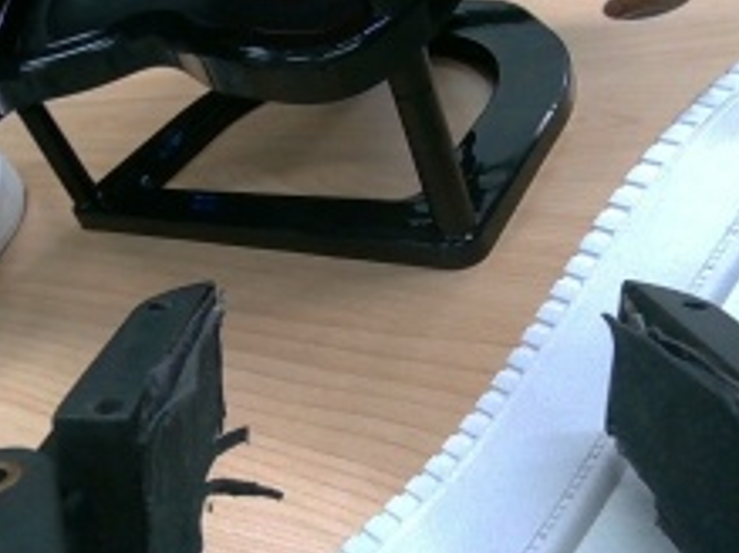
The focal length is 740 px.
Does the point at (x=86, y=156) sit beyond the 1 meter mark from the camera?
Nope
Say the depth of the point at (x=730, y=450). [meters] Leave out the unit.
0.073
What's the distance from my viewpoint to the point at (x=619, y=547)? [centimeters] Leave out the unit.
10.4
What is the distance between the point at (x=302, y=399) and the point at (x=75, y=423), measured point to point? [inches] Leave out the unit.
8.1
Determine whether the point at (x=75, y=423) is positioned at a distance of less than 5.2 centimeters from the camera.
Nope
